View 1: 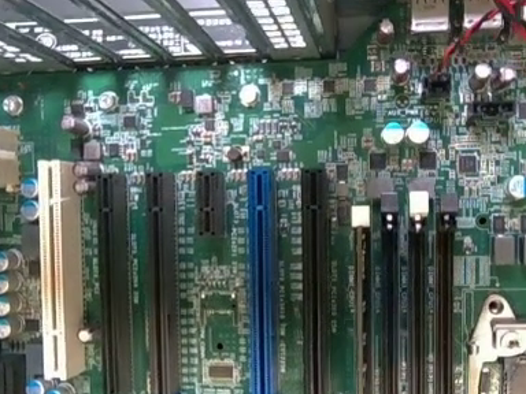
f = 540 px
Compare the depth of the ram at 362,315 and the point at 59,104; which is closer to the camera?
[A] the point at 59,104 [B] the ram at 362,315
[B] the ram at 362,315
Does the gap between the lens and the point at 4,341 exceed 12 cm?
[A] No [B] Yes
[B] Yes
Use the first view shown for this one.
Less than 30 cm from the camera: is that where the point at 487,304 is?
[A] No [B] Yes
[B] Yes
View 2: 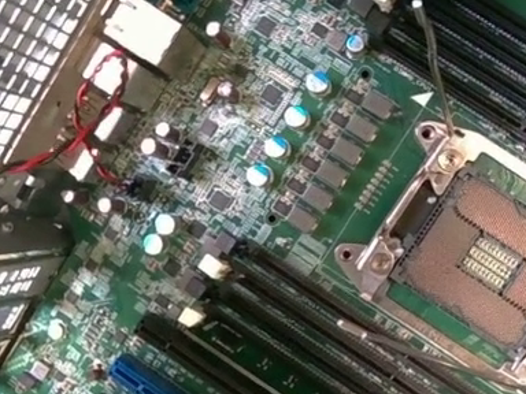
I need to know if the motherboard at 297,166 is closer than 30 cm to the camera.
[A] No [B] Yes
[B] Yes
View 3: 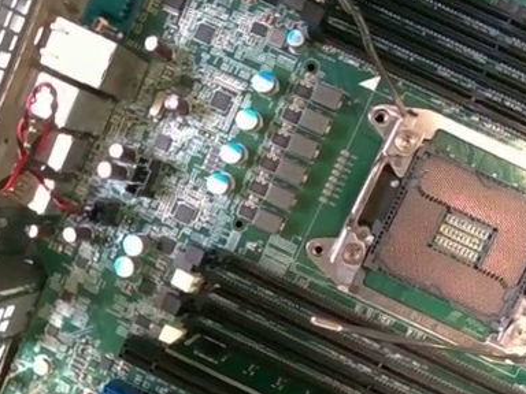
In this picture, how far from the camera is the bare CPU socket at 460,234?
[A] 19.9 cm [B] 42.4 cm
[A] 19.9 cm
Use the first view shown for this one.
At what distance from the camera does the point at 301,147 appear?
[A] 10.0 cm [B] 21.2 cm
[B] 21.2 cm
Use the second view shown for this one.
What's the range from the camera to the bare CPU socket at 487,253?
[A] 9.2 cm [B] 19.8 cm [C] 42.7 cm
[B] 19.8 cm
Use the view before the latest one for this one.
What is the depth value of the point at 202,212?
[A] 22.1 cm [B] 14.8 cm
[A] 22.1 cm
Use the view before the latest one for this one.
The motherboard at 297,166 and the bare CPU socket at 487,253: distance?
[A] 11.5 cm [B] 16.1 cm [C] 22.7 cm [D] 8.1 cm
[D] 8.1 cm
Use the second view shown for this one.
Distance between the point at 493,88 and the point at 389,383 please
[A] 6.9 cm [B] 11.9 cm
[B] 11.9 cm
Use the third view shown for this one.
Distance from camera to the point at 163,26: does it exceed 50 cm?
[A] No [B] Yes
[A] No
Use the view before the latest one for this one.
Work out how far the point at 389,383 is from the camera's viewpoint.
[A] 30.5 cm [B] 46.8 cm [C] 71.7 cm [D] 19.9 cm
[D] 19.9 cm
